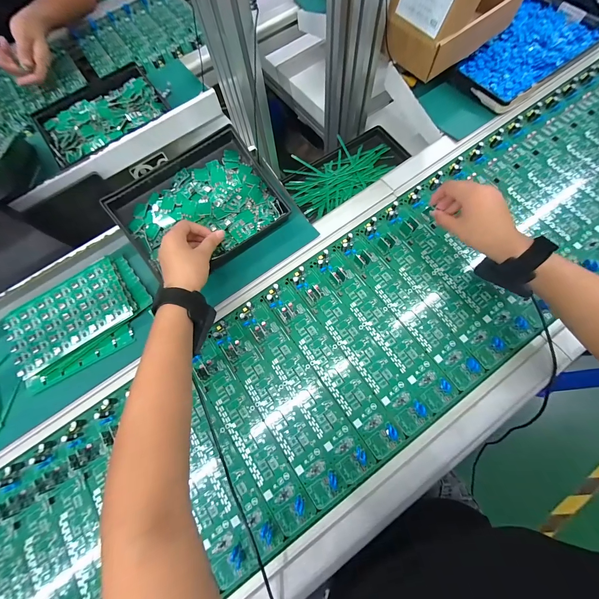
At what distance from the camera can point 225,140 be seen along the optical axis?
1.424 ft

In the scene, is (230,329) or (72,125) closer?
(230,329)

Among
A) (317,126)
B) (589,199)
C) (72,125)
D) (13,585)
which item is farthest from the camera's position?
(317,126)

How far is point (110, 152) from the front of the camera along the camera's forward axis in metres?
0.47

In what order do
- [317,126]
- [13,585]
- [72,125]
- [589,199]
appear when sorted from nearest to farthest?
[13,585] → [589,199] → [72,125] → [317,126]

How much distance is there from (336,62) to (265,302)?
0.52 metres

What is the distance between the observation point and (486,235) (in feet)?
1.11

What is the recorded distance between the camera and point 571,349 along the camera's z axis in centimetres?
35.3

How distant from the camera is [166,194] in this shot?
0.41m

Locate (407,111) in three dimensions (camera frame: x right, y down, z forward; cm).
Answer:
(20.8, -36.5, 51.3)

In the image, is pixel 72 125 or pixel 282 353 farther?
pixel 72 125

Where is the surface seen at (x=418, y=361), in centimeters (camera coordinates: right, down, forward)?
(16.8, 8.7, 37.4)

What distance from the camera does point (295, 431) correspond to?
0.35 meters

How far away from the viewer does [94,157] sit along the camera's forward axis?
0.46 metres

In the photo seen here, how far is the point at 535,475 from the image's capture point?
1111 mm

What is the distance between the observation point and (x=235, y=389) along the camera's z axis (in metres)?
0.38

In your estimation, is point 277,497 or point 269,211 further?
point 269,211

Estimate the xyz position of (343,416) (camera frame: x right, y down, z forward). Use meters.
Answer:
(0.059, 0.157, 0.357)

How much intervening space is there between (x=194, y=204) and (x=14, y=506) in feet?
1.50

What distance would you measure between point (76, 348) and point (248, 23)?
487 mm

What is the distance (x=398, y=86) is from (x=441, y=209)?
0.28m

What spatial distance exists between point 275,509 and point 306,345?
0.21m

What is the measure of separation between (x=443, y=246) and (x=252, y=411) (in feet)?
1.26
